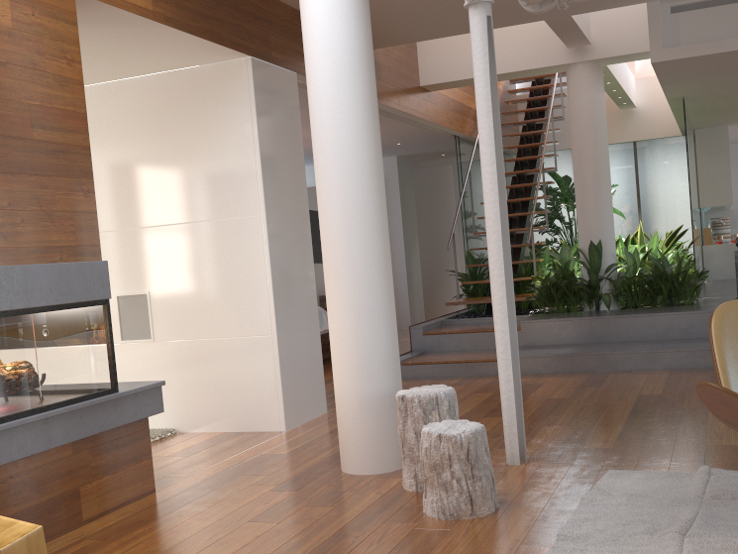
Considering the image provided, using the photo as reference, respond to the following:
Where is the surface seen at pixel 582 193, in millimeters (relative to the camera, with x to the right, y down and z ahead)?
(1913, -744, 7789)

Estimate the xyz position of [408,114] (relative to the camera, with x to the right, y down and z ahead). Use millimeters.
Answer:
(360, -1465, 7960)

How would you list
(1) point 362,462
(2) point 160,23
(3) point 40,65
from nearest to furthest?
(3) point 40,65
(1) point 362,462
(2) point 160,23

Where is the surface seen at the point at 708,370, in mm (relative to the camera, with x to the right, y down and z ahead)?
(2447, 670, 6204)

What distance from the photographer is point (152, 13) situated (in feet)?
14.5

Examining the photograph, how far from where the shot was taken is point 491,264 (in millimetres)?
4007

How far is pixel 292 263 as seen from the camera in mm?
5631

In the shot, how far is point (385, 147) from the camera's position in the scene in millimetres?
10827

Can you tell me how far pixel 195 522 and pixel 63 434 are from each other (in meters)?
0.64

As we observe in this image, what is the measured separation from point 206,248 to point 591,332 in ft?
11.0

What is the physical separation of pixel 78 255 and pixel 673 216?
9460 mm

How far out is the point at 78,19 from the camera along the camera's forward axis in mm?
4328

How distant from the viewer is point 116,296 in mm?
5792

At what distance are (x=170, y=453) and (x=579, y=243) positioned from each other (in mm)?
4368

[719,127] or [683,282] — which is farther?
[719,127]

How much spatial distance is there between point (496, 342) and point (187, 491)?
5.25ft

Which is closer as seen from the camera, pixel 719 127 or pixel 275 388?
pixel 275 388

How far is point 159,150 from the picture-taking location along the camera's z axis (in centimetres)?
561

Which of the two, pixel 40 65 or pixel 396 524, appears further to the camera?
pixel 40 65

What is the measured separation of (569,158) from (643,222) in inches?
53.2

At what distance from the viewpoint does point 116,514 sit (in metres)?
3.83

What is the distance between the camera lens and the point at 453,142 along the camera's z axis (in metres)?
10.9

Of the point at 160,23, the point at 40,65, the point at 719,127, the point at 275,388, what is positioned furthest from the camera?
the point at 719,127
